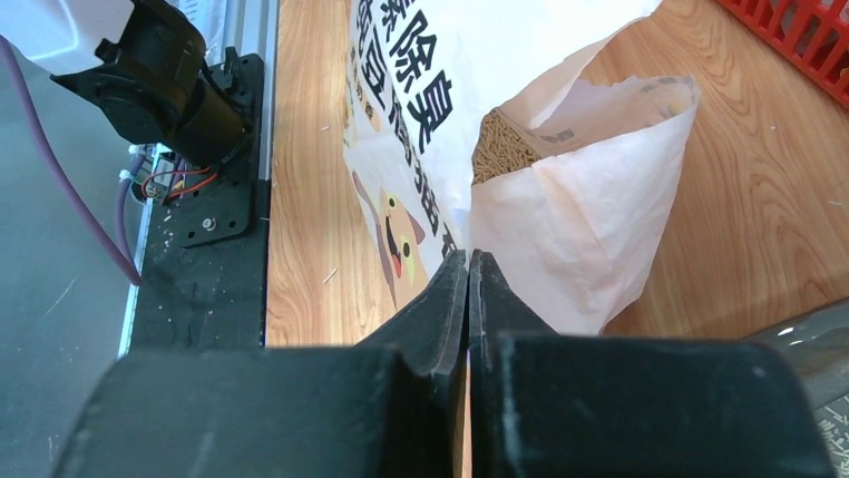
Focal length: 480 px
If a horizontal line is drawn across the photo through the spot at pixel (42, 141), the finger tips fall below it.
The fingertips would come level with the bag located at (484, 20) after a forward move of 4.9 centimetres.
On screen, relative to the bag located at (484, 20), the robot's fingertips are lower.
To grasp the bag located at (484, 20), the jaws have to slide right.
